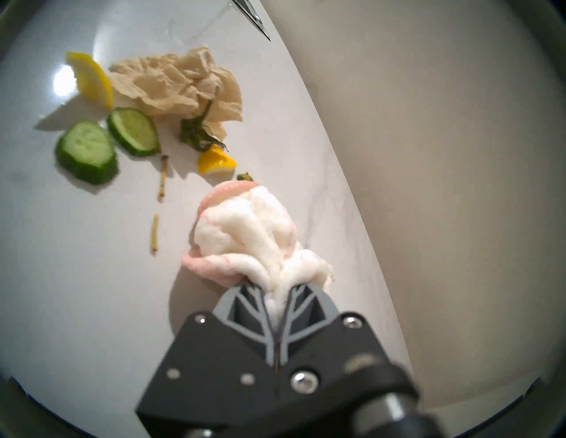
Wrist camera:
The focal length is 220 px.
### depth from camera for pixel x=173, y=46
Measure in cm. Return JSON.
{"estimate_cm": 16.5}

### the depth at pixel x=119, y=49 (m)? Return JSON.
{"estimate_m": 0.112}

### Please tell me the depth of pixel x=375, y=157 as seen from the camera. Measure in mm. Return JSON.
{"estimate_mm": 859}

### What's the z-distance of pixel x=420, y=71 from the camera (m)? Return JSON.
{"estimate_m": 0.738}

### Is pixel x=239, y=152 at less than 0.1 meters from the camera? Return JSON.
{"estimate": false}

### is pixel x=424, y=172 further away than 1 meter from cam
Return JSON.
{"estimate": false}

